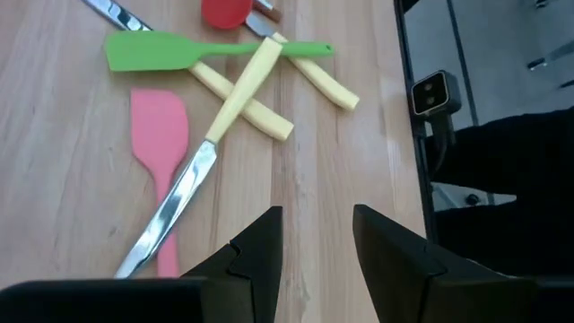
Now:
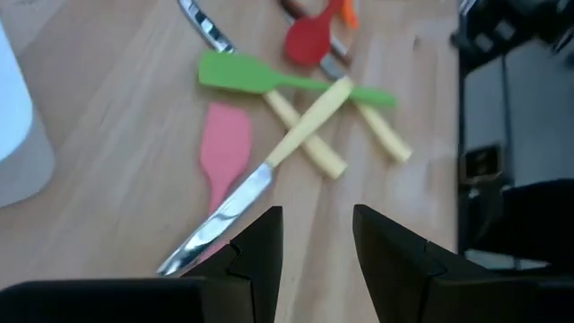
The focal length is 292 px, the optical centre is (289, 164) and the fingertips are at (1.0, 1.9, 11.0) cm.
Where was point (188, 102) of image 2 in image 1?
[105, 93]
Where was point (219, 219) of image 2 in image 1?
[169, 209]
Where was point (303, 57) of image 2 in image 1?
[225, 22]
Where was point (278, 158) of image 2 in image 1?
[218, 133]
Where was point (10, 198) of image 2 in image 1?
out of view
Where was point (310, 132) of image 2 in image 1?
[247, 99]
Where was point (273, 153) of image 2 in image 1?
[213, 129]
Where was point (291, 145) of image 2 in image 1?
[229, 117]
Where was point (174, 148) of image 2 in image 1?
[102, 146]
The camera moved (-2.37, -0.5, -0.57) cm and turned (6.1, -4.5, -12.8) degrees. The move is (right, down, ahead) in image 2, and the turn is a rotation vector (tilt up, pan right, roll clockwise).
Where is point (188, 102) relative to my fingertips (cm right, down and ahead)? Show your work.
Match in image 1: (105, 93)
Lens distortion: small
Corrected for the turn = (105, 93) rotated by (-6.1, 4.5, 12.8) degrees = (155, 94)
Parallax in x = 155 - 188 = -33 px
Pixels from centre = 155 - 289 = -134 px
Depth = (focal length * move right - pixels from centre * move ahead) / parallax = (292 * (-2.37) - (-134) * (-0.57)) / (-33) = (-692.04 - 76.38) / (-33) = -768.42 / (-33) = 23.3 cm
Right of the camera = (x - centre x) * depth / focal length = (188 - 289) * 23.3 / 292 = -8.1 cm
Down from the camera = (y - centre y) * depth / focal length = (102 - 164) * 23.3 / 292 = -4.9 cm
Offset = (right, down, depth) - fingertips = (-8.1, -4.9, 23.3) - (1.0, 1.9, 11.0) = (-9.1, -6.8, 12.3) cm
Between the fingers? no
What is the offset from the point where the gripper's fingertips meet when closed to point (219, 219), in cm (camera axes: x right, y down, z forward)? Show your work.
Match in image 1: (169, 209)
Lens distortion: small
Corrected for the turn = (169, 209) rotated by (-6.1, 4.5, 12.8) degrees = (183, 214)
Parallax in x = 183 - 219 = -36 px
Pixels from centre = 183 - 289 = -106 px
Depth = (focal length * move right - pixels from centre * move ahead) / parallax = (292 * (-2.37) - (-106) * (-0.57)) / (-36) = (-692.04 - 60.42) / (-36) = -752.46 / (-36) = 20.9 cm
Right of the camera = (x - centre x) * depth / focal length = (219 - 289) * 20.9 / 292 = -5.0 cm
Down from the camera = (y - centre y) * depth / focal length = (219 - 164) * 20.9 / 292 = 3.9 cm
Offset = (right, down, depth) - fingertips = (-5.0, 3.9, 20.9) - (1.0, 1.9, 11.0) = (-6.0, 2.0, 9.9) cm
Between the fingers? no
